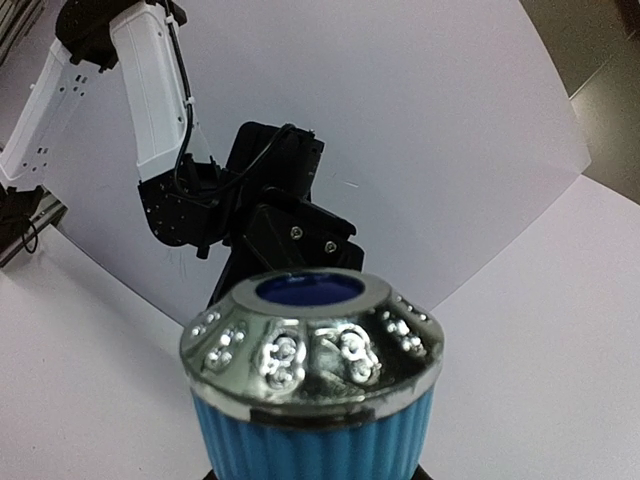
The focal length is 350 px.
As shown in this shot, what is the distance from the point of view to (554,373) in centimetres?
47.9

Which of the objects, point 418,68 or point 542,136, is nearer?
point 418,68

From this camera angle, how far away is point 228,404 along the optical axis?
1.53 inches

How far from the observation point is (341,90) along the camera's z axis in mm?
539

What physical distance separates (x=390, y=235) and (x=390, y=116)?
0.771 feet

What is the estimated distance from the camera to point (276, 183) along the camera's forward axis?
0.866 feet

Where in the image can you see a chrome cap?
(312, 345)

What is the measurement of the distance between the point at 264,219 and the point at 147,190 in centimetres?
15.5

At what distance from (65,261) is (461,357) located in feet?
2.658

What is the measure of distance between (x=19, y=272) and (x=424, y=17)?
31.69 inches

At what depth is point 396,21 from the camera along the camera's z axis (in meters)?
0.491

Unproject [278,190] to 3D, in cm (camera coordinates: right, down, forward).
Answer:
(-2.0, -2.9, 19.9)

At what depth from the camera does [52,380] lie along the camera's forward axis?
36.2cm

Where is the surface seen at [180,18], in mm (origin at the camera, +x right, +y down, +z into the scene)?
(-145, -244, 306)

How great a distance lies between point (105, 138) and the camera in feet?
1.717

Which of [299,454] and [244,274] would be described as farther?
[244,274]

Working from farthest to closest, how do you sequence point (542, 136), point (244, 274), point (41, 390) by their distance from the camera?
point (542, 136)
point (41, 390)
point (244, 274)

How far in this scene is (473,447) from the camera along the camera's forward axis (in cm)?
50.0
